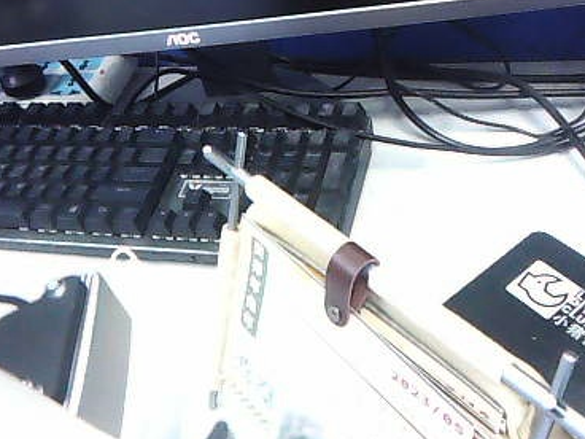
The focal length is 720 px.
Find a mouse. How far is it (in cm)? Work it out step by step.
Pixel: (23, 81)
Endpoints: (0, 81), (45, 81)
Apparent size = 45 - 0 = 45 px
Actual size ~ 4.2 cm
Distance = focal length * actual size / apparent size = 720 * 4.2 / 45 = 67.2 cm
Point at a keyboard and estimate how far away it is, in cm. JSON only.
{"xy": [65, 177], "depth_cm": 56.5}
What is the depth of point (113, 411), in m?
0.21
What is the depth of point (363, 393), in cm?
32.6
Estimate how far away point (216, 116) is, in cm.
58.0
